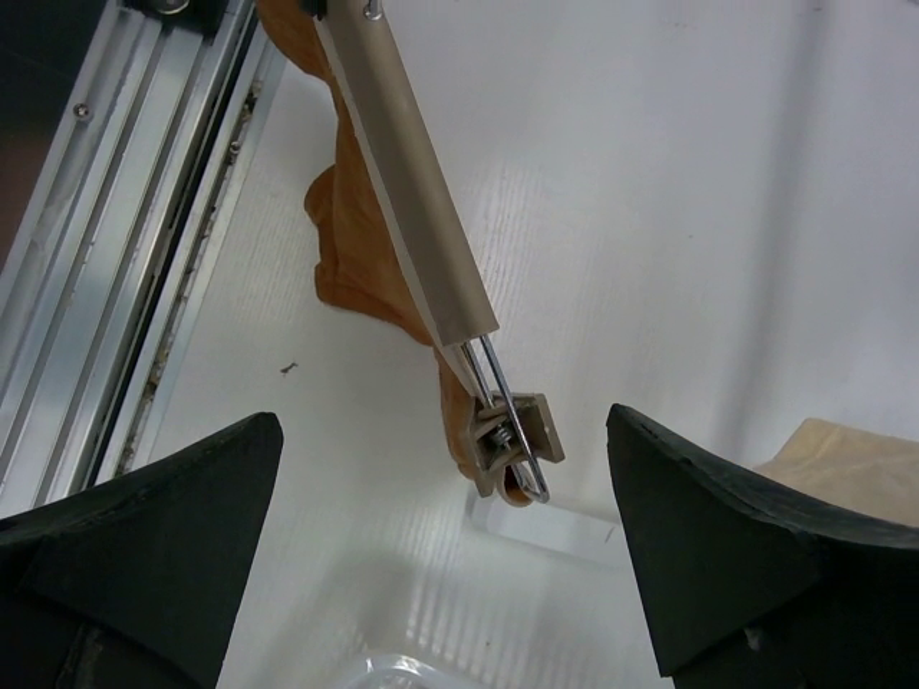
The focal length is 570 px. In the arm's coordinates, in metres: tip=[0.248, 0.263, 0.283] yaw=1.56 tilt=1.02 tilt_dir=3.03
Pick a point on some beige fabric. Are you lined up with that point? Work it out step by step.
Beige fabric: at (863, 472)
Spot straight below the gripper: (399, 426)
Error right in the image ~ 0.208 m
Error up in the image ~ -0.026 m
Image right, in the arm's axes = (cos(yaw), sin(yaw)) = (cos(1.56), sin(1.56)) = (0.011, 1.000)
Image up, in the arm's axes = (-sin(yaw), cos(yaw)) = (-1.000, 0.011)
Move = error right * image right + error up * image up = 0.208 * (0.011, 1.000) + (-0.026) * (-1.000, 0.011) = (0.028, 0.208) m
Goal = tip + move = (0.248, 0.263) + (0.028, 0.208) = (0.276, 0.471) m
Length of the move = sqrt(0.028**2 + 0.208**2) = 0.210 m
Lined up (within 0.02 m)? 0.210 >= 0.02, so no
